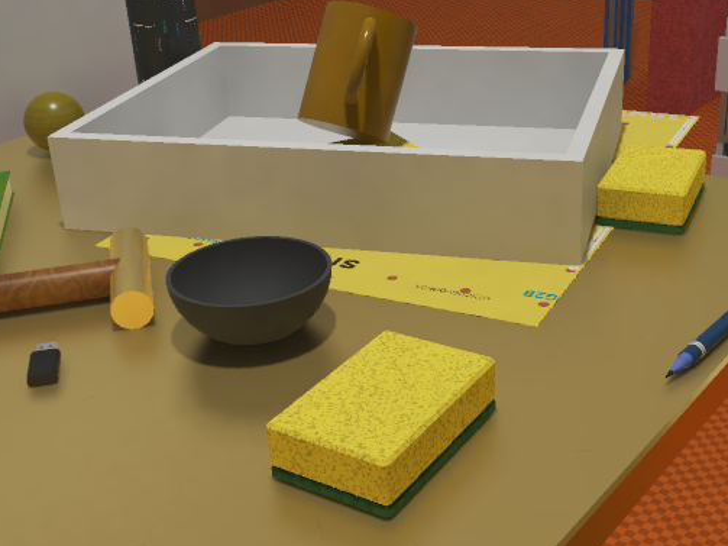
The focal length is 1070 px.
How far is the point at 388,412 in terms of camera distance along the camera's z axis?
51.8 centimetres

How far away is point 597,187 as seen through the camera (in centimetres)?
77.4

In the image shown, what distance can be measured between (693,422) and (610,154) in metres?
0.356

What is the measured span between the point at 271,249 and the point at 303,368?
108 millimetres

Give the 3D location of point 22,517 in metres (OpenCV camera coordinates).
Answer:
(-0.163, 0.117, 0.513)

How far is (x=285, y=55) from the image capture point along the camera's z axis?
40.82 inches

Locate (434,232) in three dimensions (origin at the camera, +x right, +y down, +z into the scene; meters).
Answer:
(0.049, -0.028, 0.746)

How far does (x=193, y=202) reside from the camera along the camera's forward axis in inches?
31.35

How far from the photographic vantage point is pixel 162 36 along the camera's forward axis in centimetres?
101.0

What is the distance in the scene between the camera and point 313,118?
809mm

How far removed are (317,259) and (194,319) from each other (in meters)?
0.093

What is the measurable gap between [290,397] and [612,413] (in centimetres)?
17.6

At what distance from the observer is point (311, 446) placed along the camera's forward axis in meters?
0.503

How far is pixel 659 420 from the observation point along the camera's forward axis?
552 millimetres

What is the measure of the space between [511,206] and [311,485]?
0.282m

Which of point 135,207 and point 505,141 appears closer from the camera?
point 135,207

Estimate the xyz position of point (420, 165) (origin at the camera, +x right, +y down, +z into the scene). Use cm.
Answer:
(3.8, -7.3, 72.8)

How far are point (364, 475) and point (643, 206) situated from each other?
366 mm

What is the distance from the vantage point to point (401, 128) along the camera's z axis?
1015 millimetres
